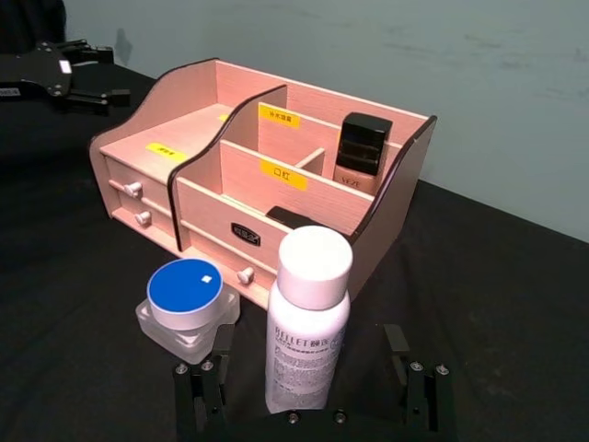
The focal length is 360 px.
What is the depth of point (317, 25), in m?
0.516
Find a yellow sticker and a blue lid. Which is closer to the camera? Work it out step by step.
Yellow sticker: pixel (281, 172), depth ≈ 31.6 cm
Blue lid: pixel (182, 285), depth ≈ 26.3 cm
Depths: 26.3 < 31.6
Answer: blue lid
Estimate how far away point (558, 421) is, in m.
0.258
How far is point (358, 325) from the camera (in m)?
0.313
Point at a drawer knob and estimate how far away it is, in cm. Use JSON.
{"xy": [133, 189], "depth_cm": 34.7}
